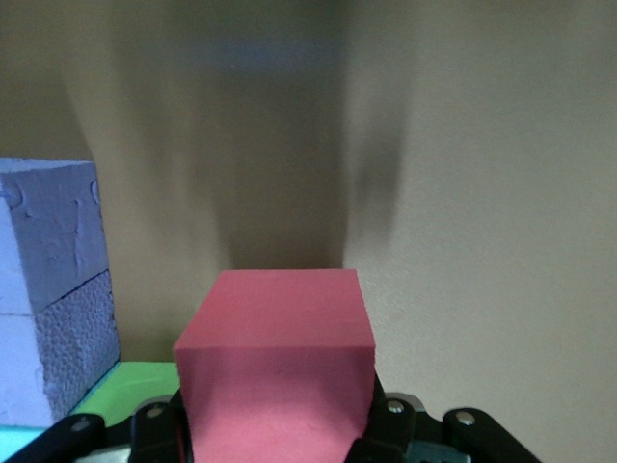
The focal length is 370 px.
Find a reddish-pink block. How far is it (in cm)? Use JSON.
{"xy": [275, 352], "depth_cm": 10.6}
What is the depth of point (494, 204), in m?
0.198
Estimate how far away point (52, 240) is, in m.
0.172
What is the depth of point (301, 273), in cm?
15.9
